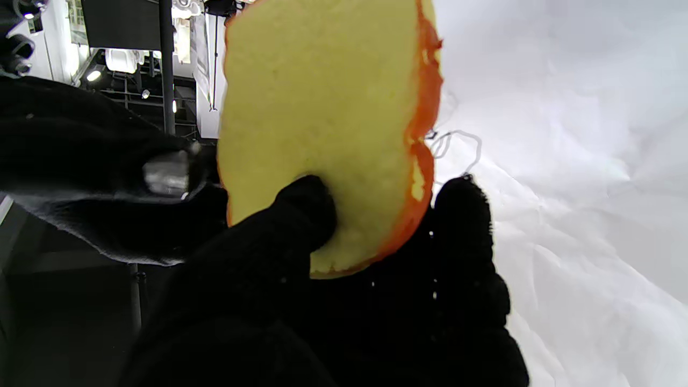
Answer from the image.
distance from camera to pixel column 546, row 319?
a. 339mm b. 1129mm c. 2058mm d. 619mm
d

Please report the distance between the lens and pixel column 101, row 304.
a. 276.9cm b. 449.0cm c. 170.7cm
a

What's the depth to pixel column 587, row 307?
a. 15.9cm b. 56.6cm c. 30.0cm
b

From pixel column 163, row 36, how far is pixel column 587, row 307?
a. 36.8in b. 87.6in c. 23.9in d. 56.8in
d

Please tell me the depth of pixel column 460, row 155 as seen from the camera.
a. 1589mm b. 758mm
b

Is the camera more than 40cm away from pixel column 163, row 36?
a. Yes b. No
a

